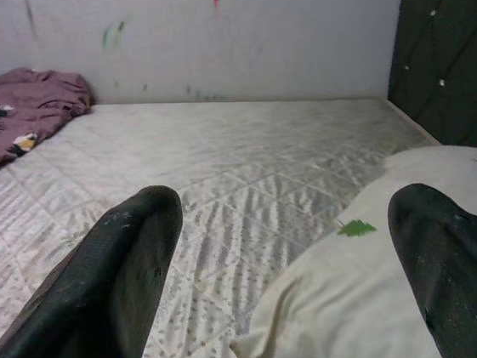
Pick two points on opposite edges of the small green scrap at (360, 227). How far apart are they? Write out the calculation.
Actual size ~ 4.1 cm
Opposite edges: (340, 229), (373, 227)
Size in the image = sqrt((373 - 340)**2 + (229 - 227)**2) = 33 px
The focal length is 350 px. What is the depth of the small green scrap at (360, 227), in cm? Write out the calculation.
Depth = focal length * actual size / size in the image = 350 * 4.1 / 33 = 43.5 cm
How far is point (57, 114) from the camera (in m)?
1.230
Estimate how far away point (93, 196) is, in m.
0.799
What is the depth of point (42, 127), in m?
1.141
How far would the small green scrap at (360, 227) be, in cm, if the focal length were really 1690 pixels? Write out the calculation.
Depth = focal length * actual size / size in the image = 1690 * 4.1 / 33 = 210.0 cm
